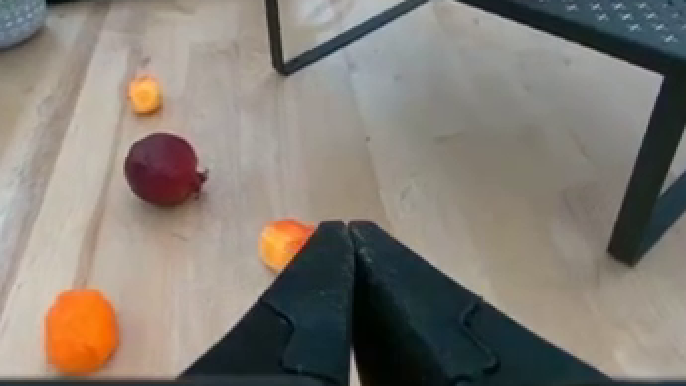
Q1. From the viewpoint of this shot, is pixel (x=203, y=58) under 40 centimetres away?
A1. No

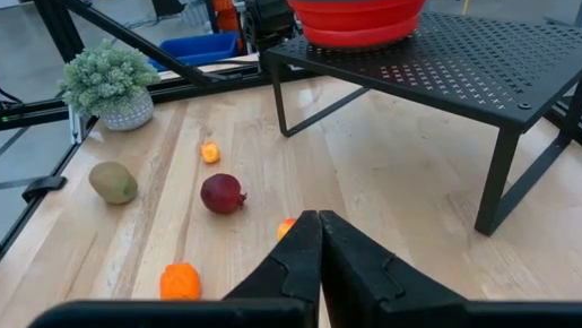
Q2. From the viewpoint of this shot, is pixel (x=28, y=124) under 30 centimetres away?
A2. No

